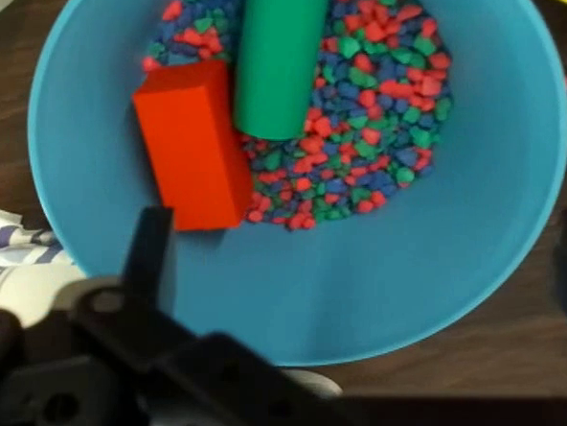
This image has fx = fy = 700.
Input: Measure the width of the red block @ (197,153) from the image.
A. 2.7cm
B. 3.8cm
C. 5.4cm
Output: B. 3.8cm
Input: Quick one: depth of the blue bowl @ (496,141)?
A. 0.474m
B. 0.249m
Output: B. 0.249m
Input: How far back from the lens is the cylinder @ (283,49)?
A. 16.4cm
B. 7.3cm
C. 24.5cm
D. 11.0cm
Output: C. 24.5cm
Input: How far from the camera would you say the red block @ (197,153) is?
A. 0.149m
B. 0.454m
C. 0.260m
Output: C. 0.260m
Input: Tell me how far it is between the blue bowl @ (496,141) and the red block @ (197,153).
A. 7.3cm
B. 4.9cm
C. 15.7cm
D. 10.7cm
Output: D. 10.7cm
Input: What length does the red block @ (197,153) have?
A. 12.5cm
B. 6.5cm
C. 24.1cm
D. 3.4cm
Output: B. 6.5cm
